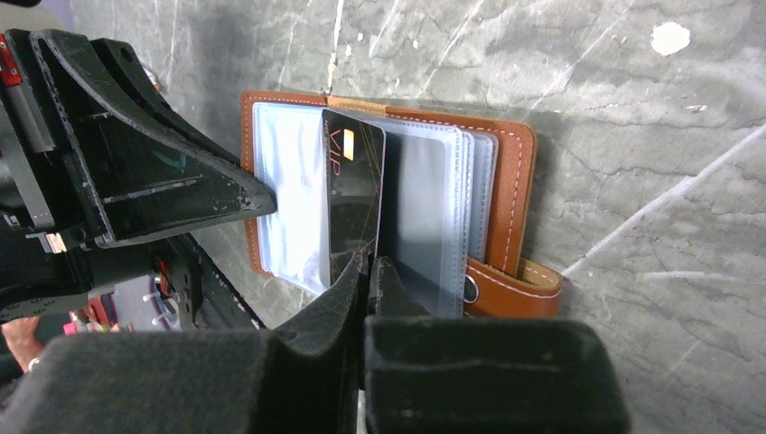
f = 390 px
> What is the remaining forward travel for the fingers to reach the black VIP credit card?
(1) 6.9 cm
(2) 3.4 cm
2
> My fingers vs the card holder at column 517, row 285: how far apart, left to right?
(1) right: 4.3 cm
(2) left: 4.3 cm
1
> How far apart sideways are the gripper tips and the black VIP credit card, and in what direction?
Left: 0.7 cm
